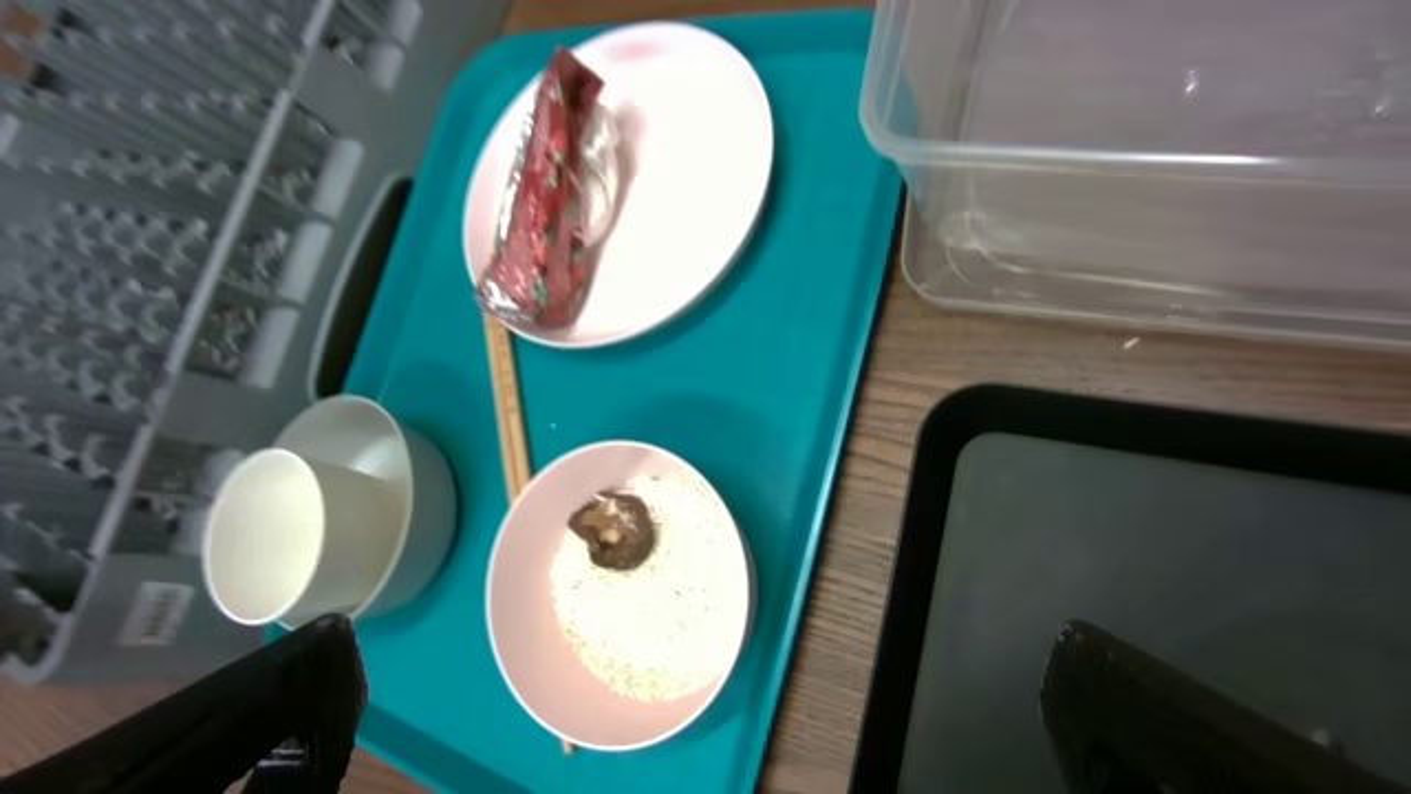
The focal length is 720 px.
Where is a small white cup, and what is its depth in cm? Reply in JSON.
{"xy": [300, 541], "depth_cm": 30.7}
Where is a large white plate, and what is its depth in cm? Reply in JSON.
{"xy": [684, 89], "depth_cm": 38.6}
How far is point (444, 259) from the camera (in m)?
0.44
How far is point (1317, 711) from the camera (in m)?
0.22
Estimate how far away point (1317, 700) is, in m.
0.23
